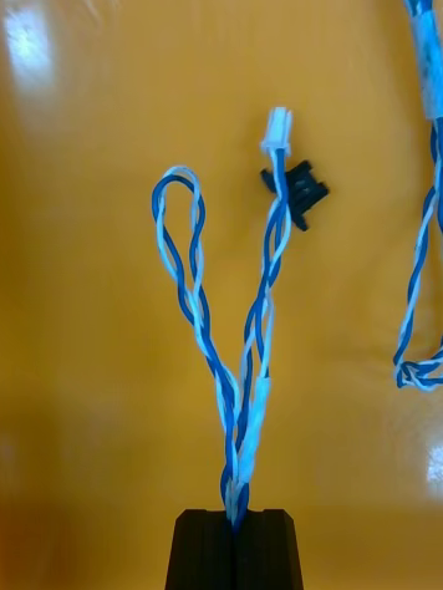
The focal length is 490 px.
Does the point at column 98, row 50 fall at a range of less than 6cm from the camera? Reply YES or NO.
NO.
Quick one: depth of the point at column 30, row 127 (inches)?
Its depth is about 4in.
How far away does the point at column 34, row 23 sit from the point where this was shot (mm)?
About 97mm.
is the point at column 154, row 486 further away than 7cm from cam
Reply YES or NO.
YES.
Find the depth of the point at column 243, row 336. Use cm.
Around 12cm.
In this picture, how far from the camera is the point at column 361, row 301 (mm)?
115mm.
